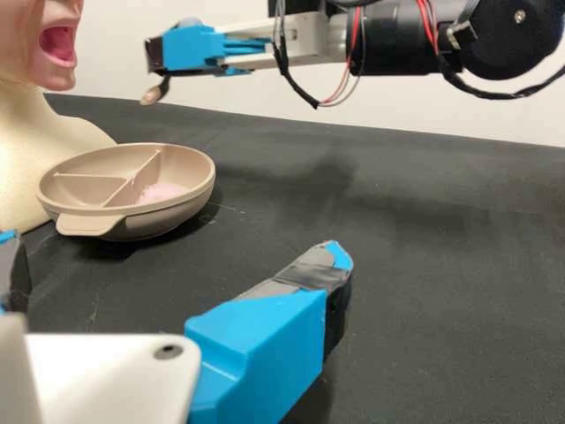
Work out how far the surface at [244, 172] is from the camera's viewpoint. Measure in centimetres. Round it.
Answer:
52 centimetres
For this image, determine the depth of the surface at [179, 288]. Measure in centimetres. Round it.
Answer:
33 centimetres
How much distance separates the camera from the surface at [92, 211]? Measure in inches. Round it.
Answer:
13 inches
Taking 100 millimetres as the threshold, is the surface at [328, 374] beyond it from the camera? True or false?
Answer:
true
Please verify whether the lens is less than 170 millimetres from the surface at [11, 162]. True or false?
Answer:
false
